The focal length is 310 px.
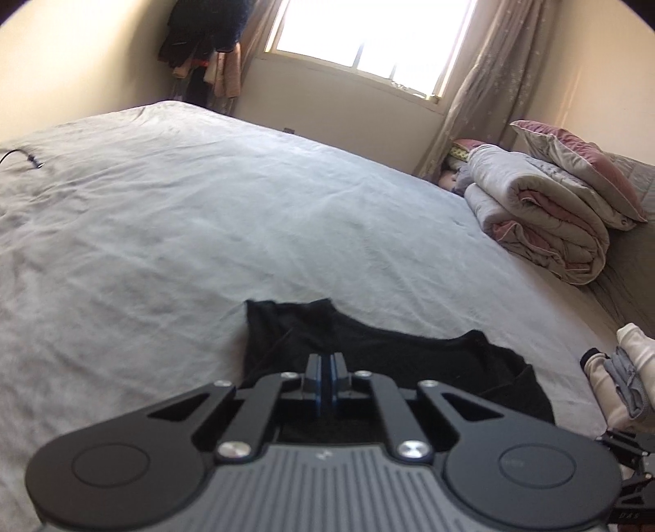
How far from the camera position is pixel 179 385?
0.187 m

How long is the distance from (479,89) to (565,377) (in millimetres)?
2183

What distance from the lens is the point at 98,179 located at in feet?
1.274

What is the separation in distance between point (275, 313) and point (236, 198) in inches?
11.26

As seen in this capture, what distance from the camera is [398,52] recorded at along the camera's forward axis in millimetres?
1824

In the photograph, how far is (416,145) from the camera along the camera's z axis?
82.44 inches

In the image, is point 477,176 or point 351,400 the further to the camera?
point 477,176

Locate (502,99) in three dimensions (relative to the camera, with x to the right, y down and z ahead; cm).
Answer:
(136.6, -144.5, 170.6)

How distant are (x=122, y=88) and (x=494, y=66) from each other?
102.54 inches

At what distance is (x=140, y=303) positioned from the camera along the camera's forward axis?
23.1cm

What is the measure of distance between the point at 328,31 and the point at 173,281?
252.4 centimetres

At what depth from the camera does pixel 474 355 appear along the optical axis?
0.321 m

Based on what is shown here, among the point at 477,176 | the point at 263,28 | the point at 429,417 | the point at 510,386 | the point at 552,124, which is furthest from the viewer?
the point at 263,28

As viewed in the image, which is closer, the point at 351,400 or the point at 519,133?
the point at 351,400

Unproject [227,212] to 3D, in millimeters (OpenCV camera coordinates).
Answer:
(-139, -110, 420)

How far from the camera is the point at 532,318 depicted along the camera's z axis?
0.468 metres

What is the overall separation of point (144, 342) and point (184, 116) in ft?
3.762

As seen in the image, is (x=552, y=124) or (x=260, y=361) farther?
(x=552, y=124)

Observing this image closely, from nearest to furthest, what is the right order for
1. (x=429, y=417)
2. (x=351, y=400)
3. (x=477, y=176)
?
(x=429, y=417)
(x=351, y=400)
(x=477, y=176)

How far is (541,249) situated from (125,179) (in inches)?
43.17

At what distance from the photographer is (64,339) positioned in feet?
0.558

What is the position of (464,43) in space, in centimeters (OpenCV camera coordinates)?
(105.9, -184.1, 155.7)

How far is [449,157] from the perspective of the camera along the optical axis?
1.923 m
